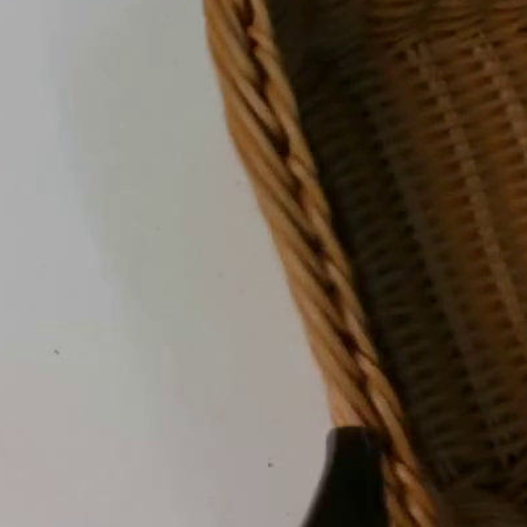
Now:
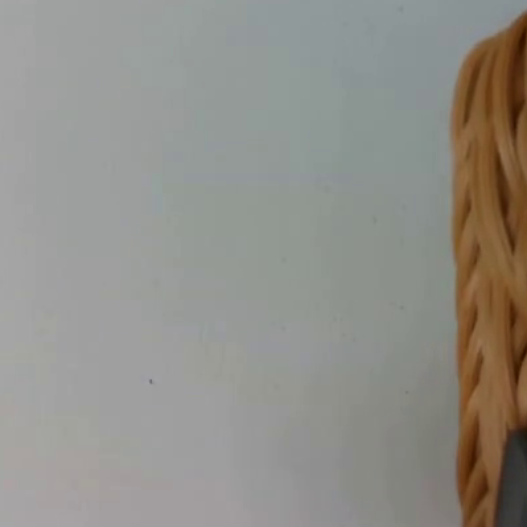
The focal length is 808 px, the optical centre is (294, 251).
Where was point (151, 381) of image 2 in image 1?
[54, 348]
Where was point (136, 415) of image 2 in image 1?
[45, 377]
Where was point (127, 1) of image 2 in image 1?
out of view
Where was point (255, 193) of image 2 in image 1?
[121, 178]
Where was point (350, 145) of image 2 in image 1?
[201, 125]
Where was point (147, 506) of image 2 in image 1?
[67, 453]
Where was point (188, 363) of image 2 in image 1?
[84, 328]
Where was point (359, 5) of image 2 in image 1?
[187, 9]
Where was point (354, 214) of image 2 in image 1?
[215, 181]
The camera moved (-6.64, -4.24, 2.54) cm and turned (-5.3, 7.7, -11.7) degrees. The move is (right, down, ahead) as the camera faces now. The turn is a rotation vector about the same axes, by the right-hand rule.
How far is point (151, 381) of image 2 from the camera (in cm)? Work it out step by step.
In image 1: (54, 348)
Lens distortion: small
Without the rotation = (54, 348) rotated by (5.3, -7.7, 11.7) degrees = (-76, 212)
Disparity in x = -76 - 151 = -227 px
Pixels from centre = -76 - 294 = -370 px
Depth = (focal length × move right - pixels from centre × move ahead) / disparity = (808 × (-6.64) - (-370) × 2.54) / (-227) = (-5365.12 - (-939.8)) / (-227) = -4425.32 / (-227) = 19.5 cm
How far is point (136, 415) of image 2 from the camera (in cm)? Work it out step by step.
In image 1: (45, 377)
Lens distortion: small
Without the rotation = (45, 377) rotated by (5.3, -7.7, 11.7) degrees = (-91, 240)
Disparity in x = -91 - 136 = -227 px
Pixels from centre = -91 - 294 = -385 px
Depth = (focal length × move right - pixels from centre × move ahead) / disparity = (808 × (-6.64) - (-385) × 2.54) / (-227) = (-5365.12 - (-977.9)) / (-227) = -4387.22 / (-227) = 19.3 cm
